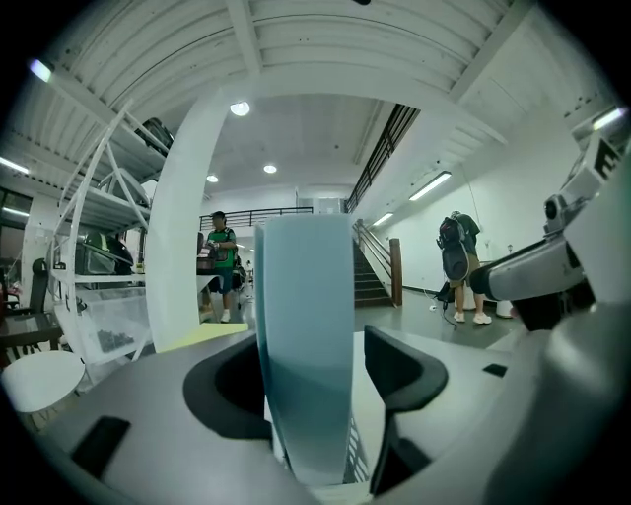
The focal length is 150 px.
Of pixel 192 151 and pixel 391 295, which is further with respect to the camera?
pixel 391 295

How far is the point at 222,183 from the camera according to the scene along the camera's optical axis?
20.875 feet

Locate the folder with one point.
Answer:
[306, 335]

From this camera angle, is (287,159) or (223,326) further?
(287,159)

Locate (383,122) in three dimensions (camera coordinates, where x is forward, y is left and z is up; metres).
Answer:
(4.126, -2.385, 4.792)

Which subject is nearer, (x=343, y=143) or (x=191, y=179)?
(x=191, y=179)

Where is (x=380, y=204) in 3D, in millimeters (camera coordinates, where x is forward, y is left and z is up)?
(4014, -1810, 1438)

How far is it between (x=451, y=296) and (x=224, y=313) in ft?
12.892

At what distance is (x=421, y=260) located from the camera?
11.219 feet

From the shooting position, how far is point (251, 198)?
22.593 feet

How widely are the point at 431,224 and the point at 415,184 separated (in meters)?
0.999

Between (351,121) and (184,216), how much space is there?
6149 mm

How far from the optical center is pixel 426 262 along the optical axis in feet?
10.621

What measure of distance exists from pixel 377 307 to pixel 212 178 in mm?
8052

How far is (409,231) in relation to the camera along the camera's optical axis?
3.892 m

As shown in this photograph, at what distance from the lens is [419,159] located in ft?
6.690

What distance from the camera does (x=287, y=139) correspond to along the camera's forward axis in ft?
16.029

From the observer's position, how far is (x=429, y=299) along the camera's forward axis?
8.817 ft
